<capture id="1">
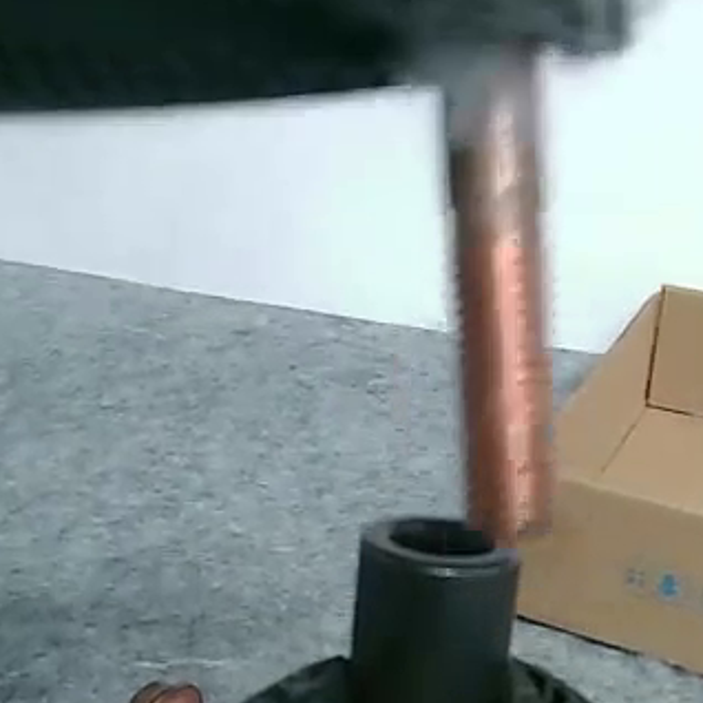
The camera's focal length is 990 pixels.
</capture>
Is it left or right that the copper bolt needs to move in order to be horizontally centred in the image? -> Left
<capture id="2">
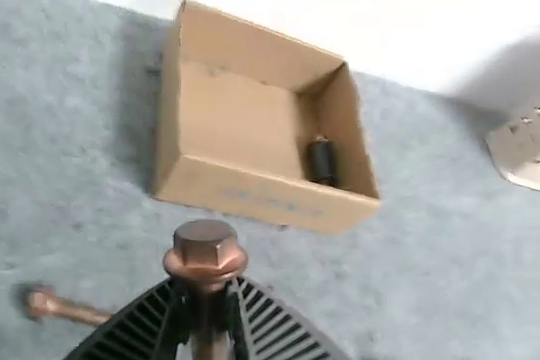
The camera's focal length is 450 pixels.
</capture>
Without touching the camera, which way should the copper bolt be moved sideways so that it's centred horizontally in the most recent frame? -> Right
